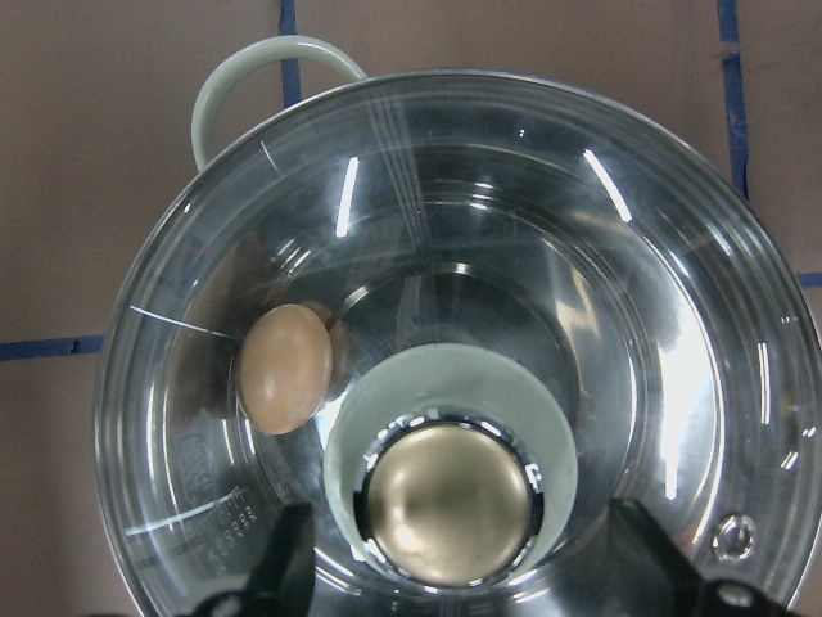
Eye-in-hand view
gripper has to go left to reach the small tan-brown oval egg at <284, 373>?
Yep.
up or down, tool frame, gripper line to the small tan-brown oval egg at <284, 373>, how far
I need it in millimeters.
19mm up.
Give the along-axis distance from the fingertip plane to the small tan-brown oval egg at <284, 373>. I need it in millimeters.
About 101mm.
